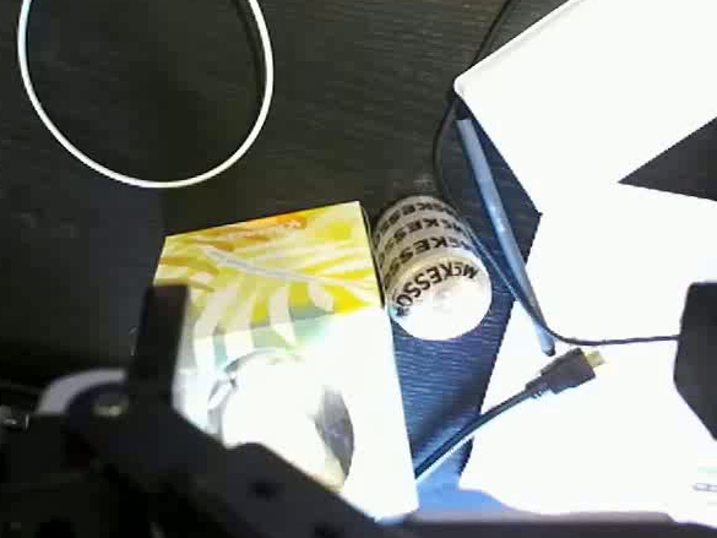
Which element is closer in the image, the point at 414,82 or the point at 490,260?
the point at 414,82

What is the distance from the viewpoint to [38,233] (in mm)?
500

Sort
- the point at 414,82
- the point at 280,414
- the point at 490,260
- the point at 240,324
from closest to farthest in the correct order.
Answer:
the point at 240,324, the point at 280,414, the point at 414,82, the point at 490,260

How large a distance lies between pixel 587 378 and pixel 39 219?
0.34 meters

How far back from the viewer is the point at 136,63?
0.46 m

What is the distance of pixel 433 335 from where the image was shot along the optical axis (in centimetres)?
45.9

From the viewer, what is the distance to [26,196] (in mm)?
490

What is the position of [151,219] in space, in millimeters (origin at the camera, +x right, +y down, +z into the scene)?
(-118, -28, 502)

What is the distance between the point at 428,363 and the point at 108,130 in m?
0.24

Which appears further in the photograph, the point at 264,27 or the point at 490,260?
the point at 490,260

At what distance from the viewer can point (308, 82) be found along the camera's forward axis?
1.559 feet

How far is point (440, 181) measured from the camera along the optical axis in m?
0.51

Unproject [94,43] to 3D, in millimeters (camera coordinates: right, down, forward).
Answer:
(-138, -118, 456)

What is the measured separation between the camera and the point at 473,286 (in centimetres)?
44.7

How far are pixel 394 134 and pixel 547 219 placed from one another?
0.333 feet

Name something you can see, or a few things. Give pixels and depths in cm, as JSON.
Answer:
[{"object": "tissue box", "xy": [284, 326], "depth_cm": 39.0}]

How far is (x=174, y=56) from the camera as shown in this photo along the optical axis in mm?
463
